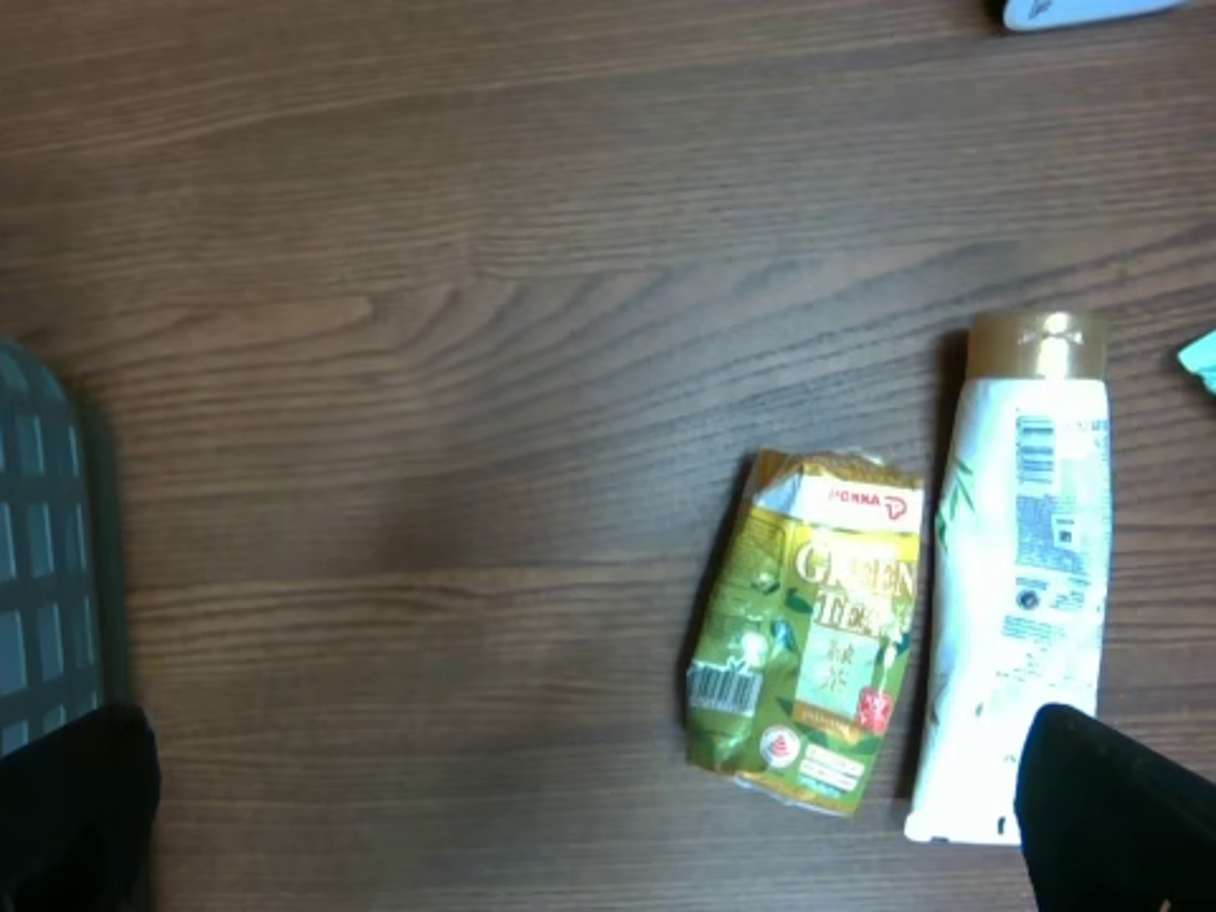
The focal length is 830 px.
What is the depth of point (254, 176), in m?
0.373
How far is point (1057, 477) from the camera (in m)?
0.299
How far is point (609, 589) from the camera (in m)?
0.353
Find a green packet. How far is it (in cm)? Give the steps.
Location: (799, 667)
Endpoints: (760, 787), (863, 456)
Apparent size = sqrt((863 - 760)^2 + (787 - 456)^2) = 347 px
Real size: about 12.8 cm
Depth = focal length * real size / apparent size = 830 * 12.8 / 347 = 30.6 cm
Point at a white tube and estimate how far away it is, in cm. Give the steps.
Location: (1022, 518)
Endpoints: (993, 842), (1045, 315)
Apparent size = sqrt((1045 - 993)^2 + (842 - 315)^2) = 530 px
Real size: about 20.4 cm
Depth = focal length * real size / apparent size = 830 * 20.4 / 530 = 31.9 cm
